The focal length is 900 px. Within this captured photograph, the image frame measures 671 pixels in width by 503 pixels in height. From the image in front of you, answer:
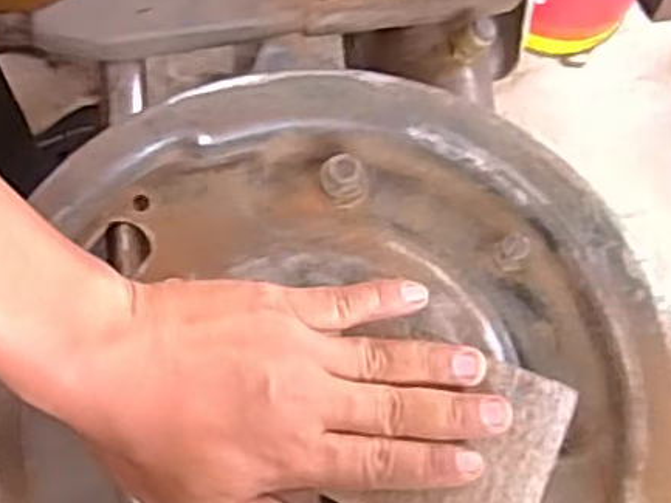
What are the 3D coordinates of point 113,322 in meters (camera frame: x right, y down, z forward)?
(-0.078, 0.025, 0.307)

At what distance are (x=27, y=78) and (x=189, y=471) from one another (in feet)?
1.91

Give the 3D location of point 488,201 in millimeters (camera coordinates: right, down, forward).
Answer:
(66, -20, 403)

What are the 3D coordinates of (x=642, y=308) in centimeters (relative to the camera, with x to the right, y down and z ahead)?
(12.5, 2.5, 37.7)

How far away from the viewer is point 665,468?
1.159 feet

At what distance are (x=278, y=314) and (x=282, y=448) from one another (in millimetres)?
52

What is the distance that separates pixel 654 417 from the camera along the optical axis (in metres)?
0.36

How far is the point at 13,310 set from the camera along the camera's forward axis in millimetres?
294

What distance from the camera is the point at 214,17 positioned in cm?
42.3

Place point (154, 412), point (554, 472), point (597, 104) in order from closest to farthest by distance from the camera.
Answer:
point (154, 412)
point (554, 472)
point (597, 104)

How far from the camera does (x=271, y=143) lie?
16.13 inches

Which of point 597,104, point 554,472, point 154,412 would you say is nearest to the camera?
point 154,412

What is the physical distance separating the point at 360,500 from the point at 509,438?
0.07 metres

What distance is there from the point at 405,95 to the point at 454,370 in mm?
126

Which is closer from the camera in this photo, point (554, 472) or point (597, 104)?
point (554, 472)

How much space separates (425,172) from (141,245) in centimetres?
13.0

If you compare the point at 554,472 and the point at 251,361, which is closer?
the point at 251,361

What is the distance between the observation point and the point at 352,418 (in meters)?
0.35

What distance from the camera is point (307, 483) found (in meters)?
0.34

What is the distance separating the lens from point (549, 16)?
82.8 centimetres

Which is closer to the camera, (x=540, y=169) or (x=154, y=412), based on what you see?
(x=154, y=412)

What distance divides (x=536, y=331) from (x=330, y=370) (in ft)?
0.32

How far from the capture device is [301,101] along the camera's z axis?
0.41 m
